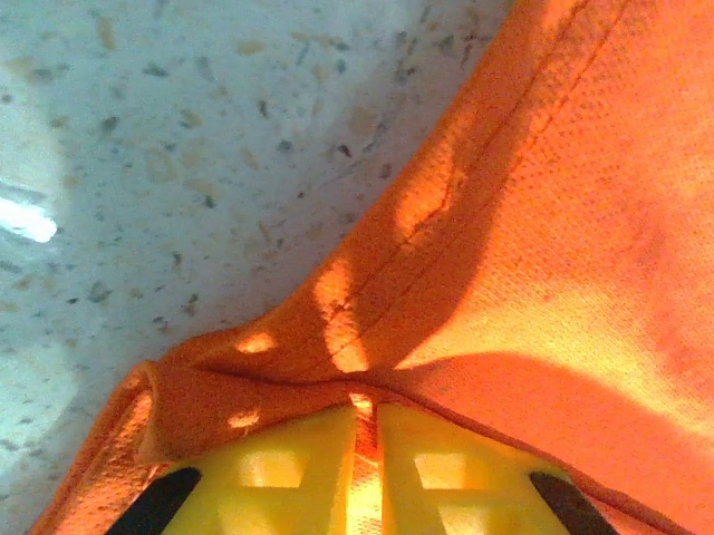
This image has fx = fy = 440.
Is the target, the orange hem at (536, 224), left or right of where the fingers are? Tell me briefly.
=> Pretty sure it's right.
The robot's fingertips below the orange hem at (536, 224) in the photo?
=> Yes.
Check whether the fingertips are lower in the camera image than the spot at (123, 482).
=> No.
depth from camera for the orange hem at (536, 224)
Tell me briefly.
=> Depth: 7.8 centimetres.
